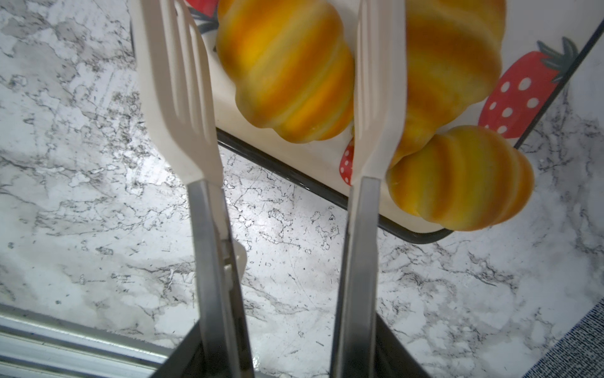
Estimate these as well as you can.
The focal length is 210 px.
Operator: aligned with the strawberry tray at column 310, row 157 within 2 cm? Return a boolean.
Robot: False
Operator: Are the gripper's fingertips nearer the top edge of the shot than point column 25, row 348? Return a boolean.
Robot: True.
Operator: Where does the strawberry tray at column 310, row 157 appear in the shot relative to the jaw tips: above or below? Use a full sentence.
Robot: In the shot, the strawberry tray at column 310, row 157 is above the jaw tips.
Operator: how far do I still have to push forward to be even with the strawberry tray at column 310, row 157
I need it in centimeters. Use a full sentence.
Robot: Looking down the gripper's axis, the fingertips are behind the strawberry tray at column 310, row 157 by 8.4 cm.
